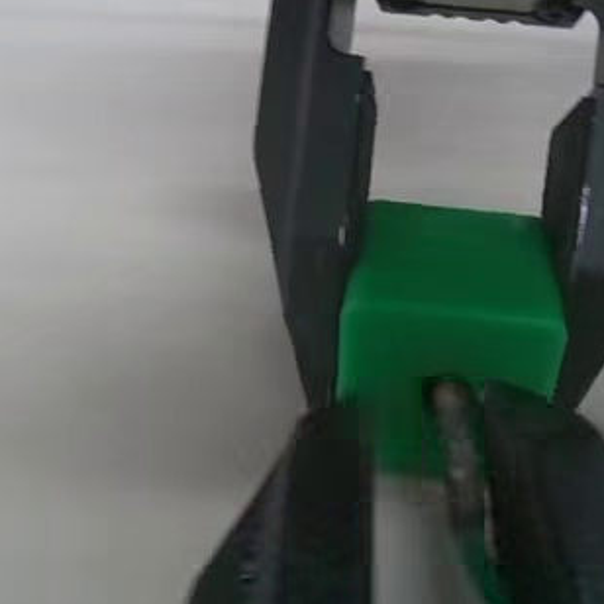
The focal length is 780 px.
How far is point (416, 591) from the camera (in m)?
0.093
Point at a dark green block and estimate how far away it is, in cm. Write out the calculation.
Location: (452, 297)
Edge pixels: (339, 331), (562, 353)
Size in the image = √((562 − 339)² + (353 − 331)²) = 224 px
Physical size ≈ 2.8 cm
Distance = focal length × physical size ÷ size in the image = 780 × 2.8 ÷ 224 = 9.8 cm
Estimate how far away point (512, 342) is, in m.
0.095
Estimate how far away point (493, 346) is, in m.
0.096
